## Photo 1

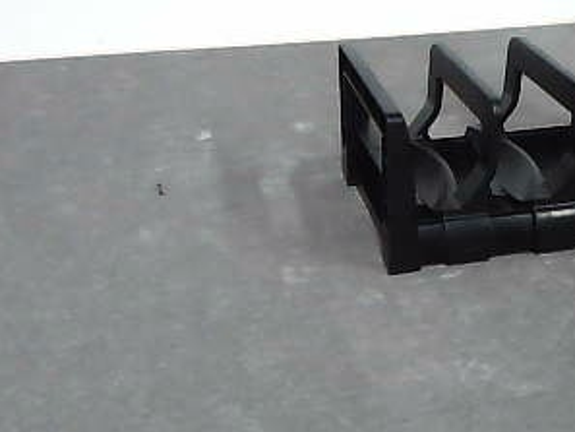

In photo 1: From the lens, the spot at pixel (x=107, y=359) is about 36.9 centimetres away.
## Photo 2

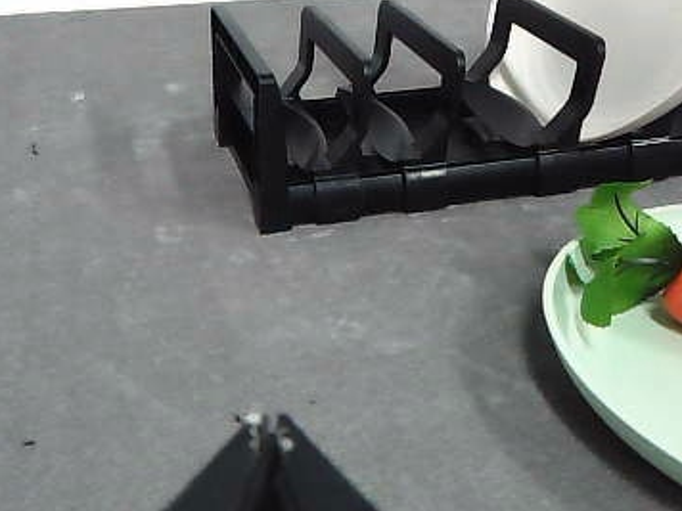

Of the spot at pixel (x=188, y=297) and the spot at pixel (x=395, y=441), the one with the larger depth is the spot at pixel (x=188, y=297).
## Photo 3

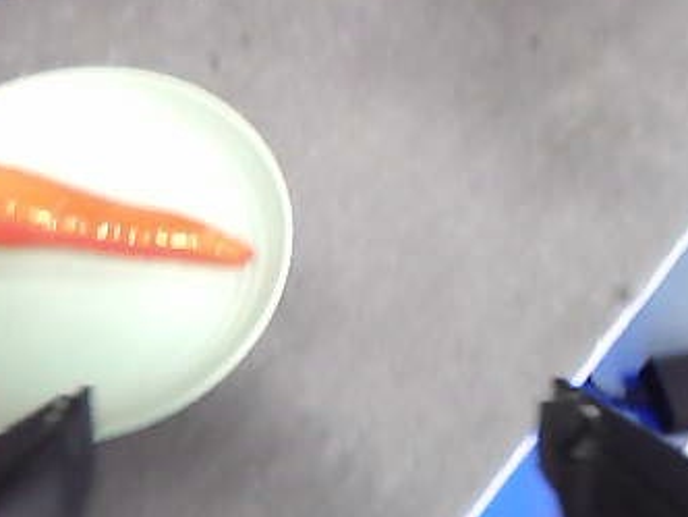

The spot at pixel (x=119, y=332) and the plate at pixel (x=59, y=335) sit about 2.8 centimetres from each other.
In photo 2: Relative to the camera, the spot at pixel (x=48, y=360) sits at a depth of 33.1 centimetres.
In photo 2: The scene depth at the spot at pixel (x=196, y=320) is 35.7 centimetres.
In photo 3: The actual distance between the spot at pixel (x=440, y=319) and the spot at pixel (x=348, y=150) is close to 10.6 centimetres.
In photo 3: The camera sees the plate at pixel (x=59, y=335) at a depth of 43.5 centimetres.
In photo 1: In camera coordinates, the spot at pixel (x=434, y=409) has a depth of 32.5 centimetres.
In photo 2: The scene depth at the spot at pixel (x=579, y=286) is 36.2 centimetres.
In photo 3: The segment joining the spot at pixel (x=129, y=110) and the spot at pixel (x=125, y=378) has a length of 14.2 centimetres.
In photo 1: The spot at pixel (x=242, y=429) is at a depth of 32.4 centimetres.
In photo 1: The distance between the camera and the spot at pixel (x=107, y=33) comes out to 76.2 centimetres.
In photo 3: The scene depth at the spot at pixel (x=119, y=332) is 43.6 centimetres.
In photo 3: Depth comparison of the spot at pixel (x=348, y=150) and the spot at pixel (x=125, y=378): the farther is the spot at pixel (x=348, y=150).
